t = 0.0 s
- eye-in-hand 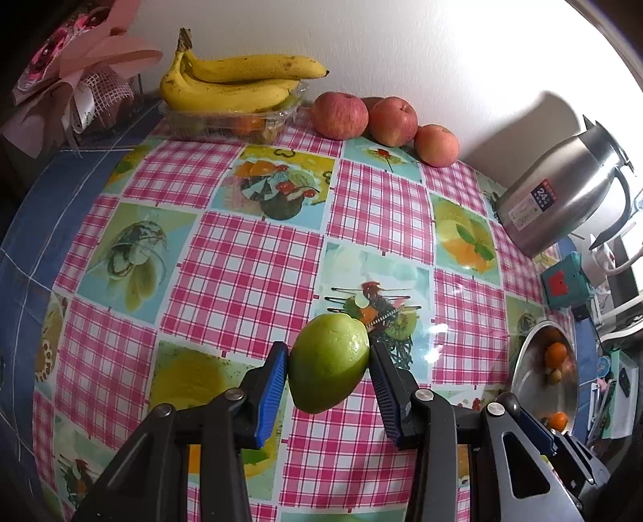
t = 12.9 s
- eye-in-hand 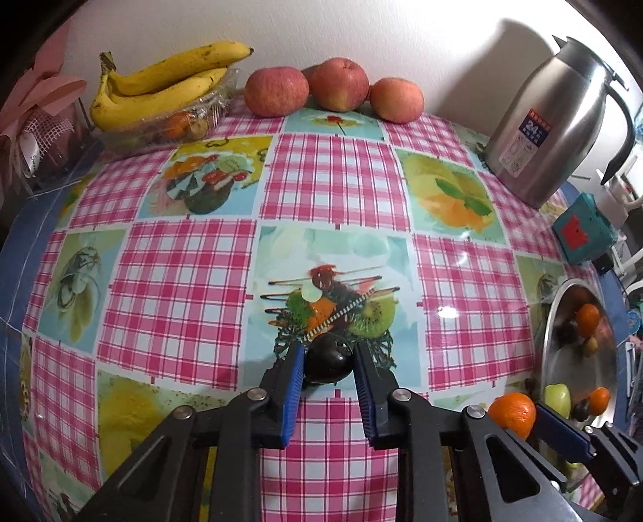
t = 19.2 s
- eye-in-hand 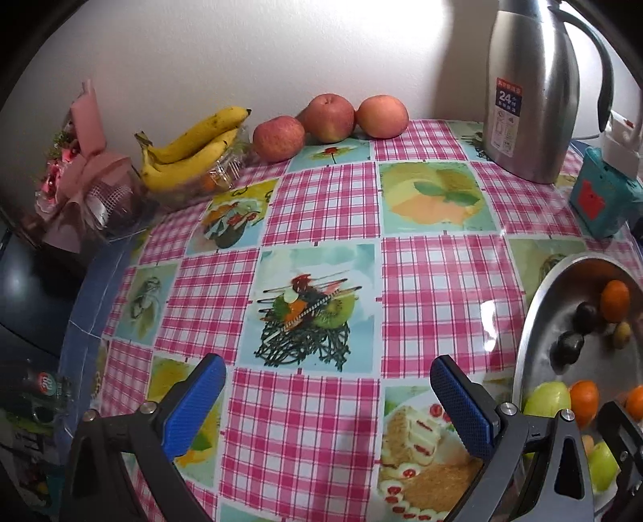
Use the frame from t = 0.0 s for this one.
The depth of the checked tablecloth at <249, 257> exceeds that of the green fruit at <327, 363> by 112 mm.
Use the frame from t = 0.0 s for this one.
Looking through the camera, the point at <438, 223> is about 279 mm away.
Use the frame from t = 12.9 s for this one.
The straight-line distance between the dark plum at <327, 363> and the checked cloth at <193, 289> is 107 mm.
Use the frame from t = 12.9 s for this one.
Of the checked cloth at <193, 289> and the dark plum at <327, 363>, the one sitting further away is the checked cloth.
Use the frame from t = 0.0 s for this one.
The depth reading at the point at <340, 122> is 268 mm.
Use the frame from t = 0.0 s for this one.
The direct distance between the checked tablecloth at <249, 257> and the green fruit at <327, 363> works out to 143 mm.
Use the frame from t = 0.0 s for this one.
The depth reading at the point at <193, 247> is 204 mm.
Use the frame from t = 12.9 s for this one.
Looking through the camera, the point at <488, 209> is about 221 mm away.
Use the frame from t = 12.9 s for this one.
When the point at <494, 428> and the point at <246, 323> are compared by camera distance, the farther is the point at <246, 323>.
